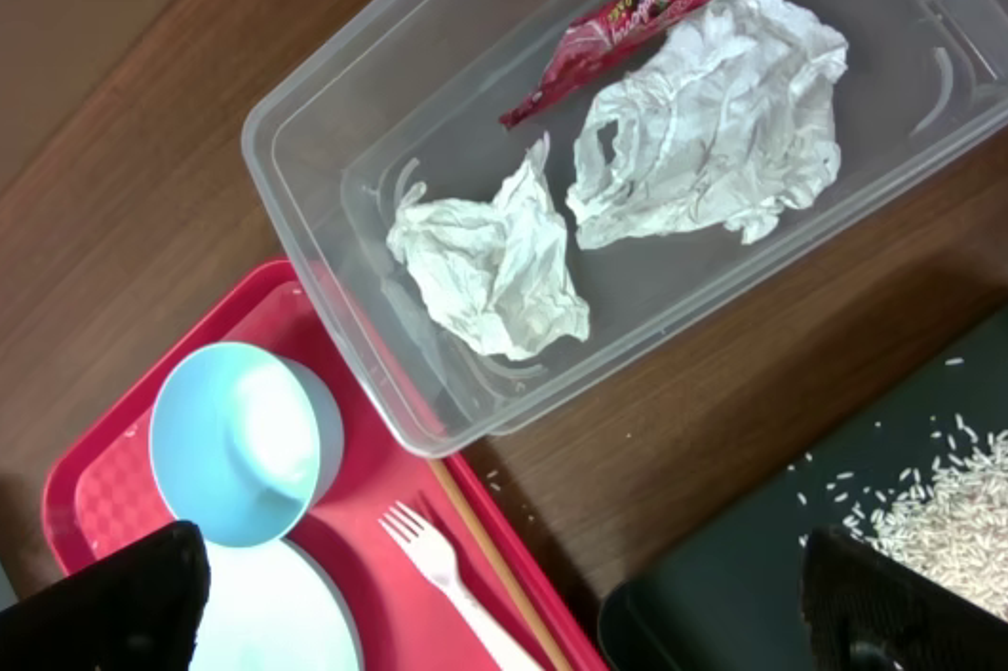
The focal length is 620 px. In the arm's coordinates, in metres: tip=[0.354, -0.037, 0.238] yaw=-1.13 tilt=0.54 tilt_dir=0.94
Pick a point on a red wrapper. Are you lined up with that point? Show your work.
Red wrapper: at (603, 37)
Going straight down, the gripper lands at: (630, 409)
Gap right in the picture: about -0.011 m
Gap up in the picture: about 0.193 m
Picture right, in the arm's axes = (cos(yaw), sin(yaw)) = (cos(-1.13), sin(-1.13)) = (0.427, -0.904)
Picture up, in the arm's axes = (-sin(yaw), cos(yaw)) = (0.904, 0.427)
Move = gap right * picture right + gap up * picture up = -0.011 * (0.427, -0.904) + 0.193 * (0.904, 0.427) = (0.170, 0.092) m
Goal = tip + move = (0.354, -0.037) + (0.170, 0.092) = (0.524, 0.055) m
Length of the move = sqrt(0.170^2 + 0.092^2) = 0.193 m
Lined up (within 0.02 m)? 0.193 >= 0.02, so no
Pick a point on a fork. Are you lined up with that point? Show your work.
Fork: at (417, 536)
Going straight down, the gripper lands at: (630, 409)
Gap right in the picture: about -0.121 m
Gap up in the picture: about -0.079 m
Picture right, in the arm's axes = (cos(yaw), sin(yaw)) = (cos(-1.13), sin(-1.13)) = (0.427, -0.904)
Picture up, in the arm's axes = (-sin(yaw), cos(yaw)) = (0.904, 0.427)
Move = gap right * picture right + gap up * picture up = -0.121 * (0.427, -0.904) + (-0.079) * (0.904, 0.427) = (-0.123, 0.076) m
Goal = tip + move = (0.354, -0.037) + (-0.123, 0.076) = (0.231, 0.039) m
Length of the move = sqrt((-0.123)^2 + 0.076^2) = 0.145 m
Lined up (within 0.02 m)? 0.145 >= 0.02, so no
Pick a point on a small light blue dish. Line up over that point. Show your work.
Small light blue dish: at (248, 424)
Going straight down, the gripper lands at: (630, 409)
Gap right in the picture: about -0.242 m
Gap up in the picture: about -0.019 m
Picture right, in the arm's axes = (cos(yaw), sin(yaw)) = (cos(-1.13), sin(-1.13)) = (0.427, -0.904)
Picture up, in the arm's axes = (-sin(yaw), cos(yaw)) = (0.904, 0.427)
Move = gap right * picture right + gap up * picture up = -0.242 * (0.427, -0.904) + (-0.019) * (0.904, 0.427) = (-0.121, 0.211) m
Goal = tip + move = (0.354, -0.037) + (-0.121, 0.211) = (0.233, 0.174) m
Length of the move = sqrt((-0.121)^2 + 0.211^2) = 0.243 m
Lined up already (within 0.02 m)? 0.243 >= 0.02, so no
